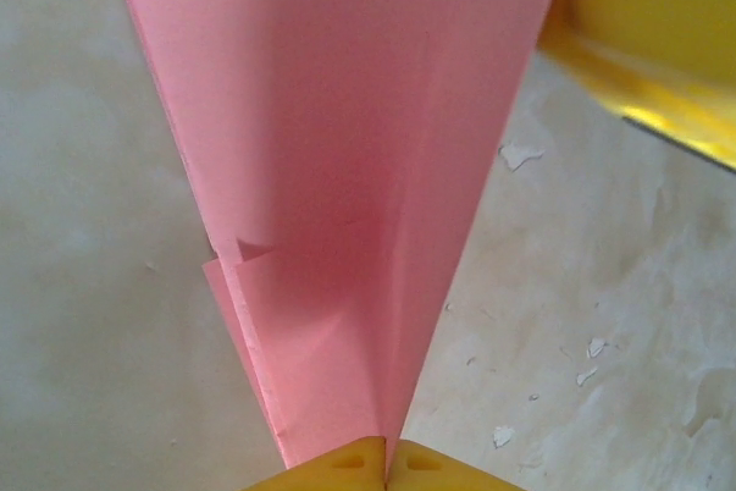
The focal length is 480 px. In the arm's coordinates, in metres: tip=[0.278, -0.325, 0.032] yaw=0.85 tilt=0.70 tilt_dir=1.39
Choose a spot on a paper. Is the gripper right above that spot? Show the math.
Paper: pixel (342, 175)
Spot straight below the gripper: (344, 435)
Error right in the picture ≈ -0.002 m
Error up in the picture ≈ 0.057 m
Picture right, in the arm's axes = (cos(yaw), sin(yaw)) = (cos(0.85), sin(0.85)) = (0.660, 0.751)
Picture up, in the arm's axes = (-sin(yaw), cos(yaw)) = (-0.751, 0.660)
Move = error right × picture right + error up × picture up = -0.002 × (0.660, 0.751) + 0.057 × (-0.751, 0.660) = (-0.044, 0.036) m
New position = tip + move = (0.278, -0.325) + (-0.044, 0.036) = (0.234, -0.289) m
Length of the move = √((-0.044)² + 0.036²) = 0.057 m
Lined up (within 0.02 m)? 0.057 ≥ 0.02, so no
